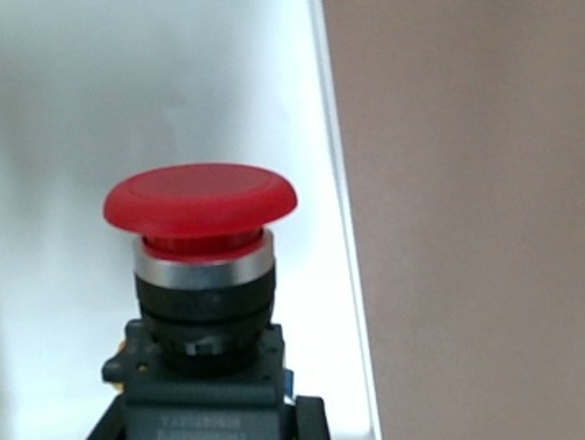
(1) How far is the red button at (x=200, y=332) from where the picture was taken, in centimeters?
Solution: 12.2 centimeters
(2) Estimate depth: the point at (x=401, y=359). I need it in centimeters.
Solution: 40.2 centimeters
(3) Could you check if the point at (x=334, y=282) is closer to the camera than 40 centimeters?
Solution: yes
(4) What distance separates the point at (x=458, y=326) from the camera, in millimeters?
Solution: 401 millimeters
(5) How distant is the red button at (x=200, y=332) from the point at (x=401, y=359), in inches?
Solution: 11.8 inches
